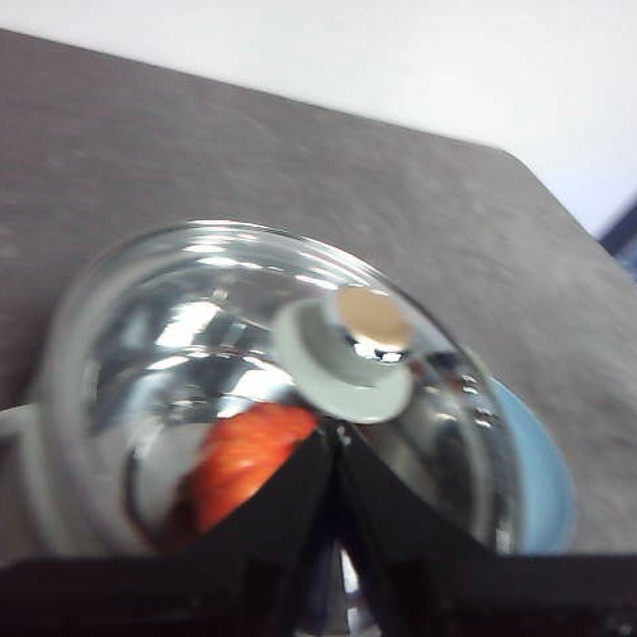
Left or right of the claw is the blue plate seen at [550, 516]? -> It's right for the blue plate seen at [550, 516].
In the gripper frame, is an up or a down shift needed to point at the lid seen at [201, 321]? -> You'd move down.
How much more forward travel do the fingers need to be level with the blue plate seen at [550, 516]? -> 277mm forward.
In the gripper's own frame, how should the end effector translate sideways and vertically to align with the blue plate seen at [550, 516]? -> The gripper should go 170mm right and 241mm down.
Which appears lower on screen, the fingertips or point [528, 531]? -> In the photo, point [528, 531] appears lower than the fingertips.
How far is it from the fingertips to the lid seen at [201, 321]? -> 227mm from the fingertips.
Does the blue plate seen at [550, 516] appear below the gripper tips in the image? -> Yes.
